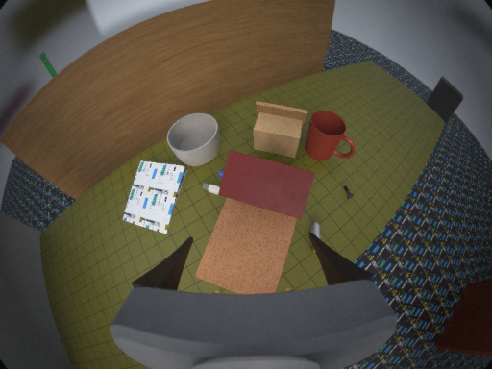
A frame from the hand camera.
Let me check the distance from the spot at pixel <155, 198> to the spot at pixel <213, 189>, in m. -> 0.13 m
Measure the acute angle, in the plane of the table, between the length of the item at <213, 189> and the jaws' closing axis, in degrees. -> 22°
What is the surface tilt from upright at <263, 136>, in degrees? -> 1°
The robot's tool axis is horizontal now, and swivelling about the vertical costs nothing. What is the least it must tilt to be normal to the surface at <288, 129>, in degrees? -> 90°
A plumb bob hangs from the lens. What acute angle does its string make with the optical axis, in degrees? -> 28°
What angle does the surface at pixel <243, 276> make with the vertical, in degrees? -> 90°
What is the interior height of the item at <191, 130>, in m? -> 0.06 m
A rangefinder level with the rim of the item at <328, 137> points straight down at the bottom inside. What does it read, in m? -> 0.08 m
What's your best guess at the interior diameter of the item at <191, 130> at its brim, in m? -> 0.11 m
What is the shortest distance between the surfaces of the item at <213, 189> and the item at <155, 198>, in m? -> 0.05 m
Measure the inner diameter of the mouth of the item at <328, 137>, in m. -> 0.08 m
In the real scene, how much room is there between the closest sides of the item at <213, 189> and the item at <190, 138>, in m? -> 0.05 m
